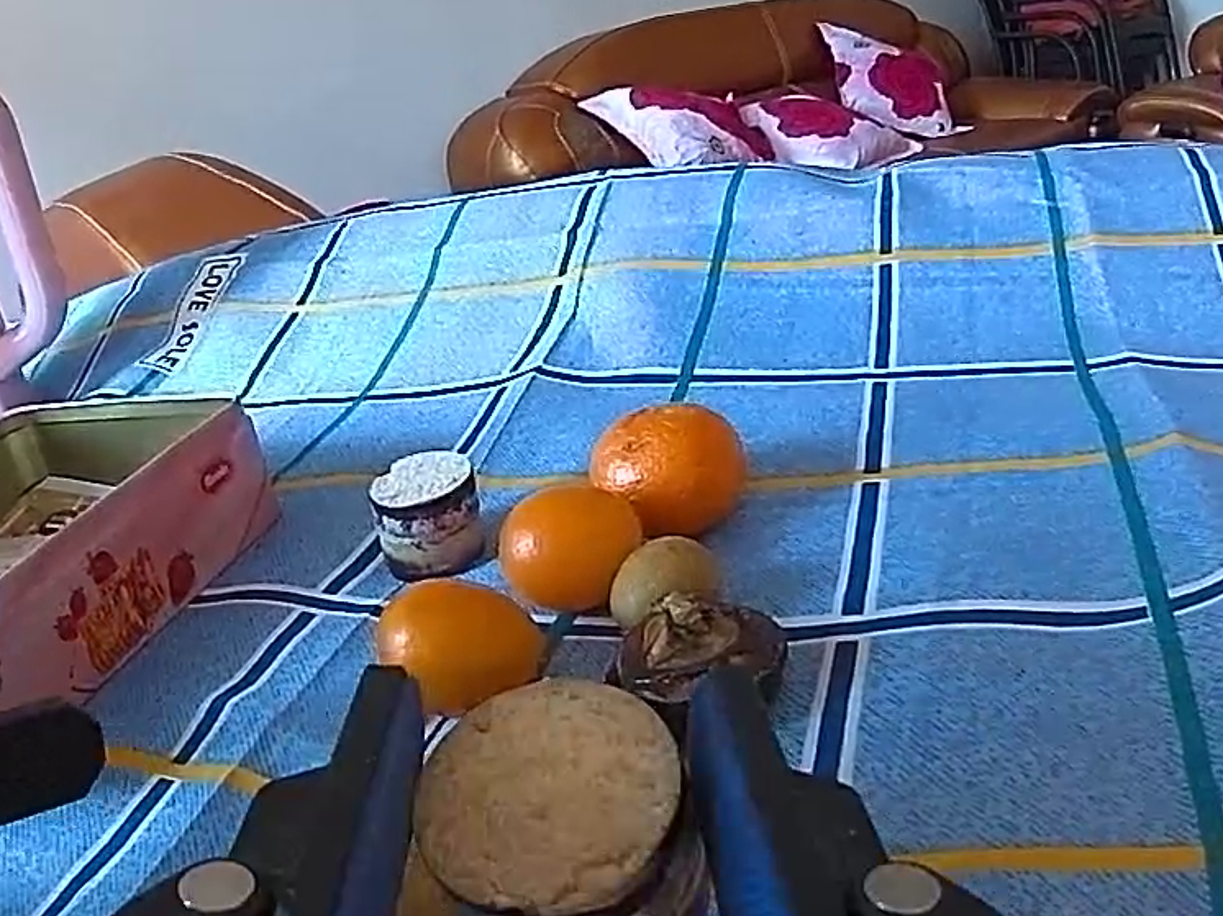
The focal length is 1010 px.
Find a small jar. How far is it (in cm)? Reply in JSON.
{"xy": [431, 492], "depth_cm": 29.7}
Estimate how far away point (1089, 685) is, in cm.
19.2
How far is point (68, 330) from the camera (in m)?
0.623
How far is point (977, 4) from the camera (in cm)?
378.2
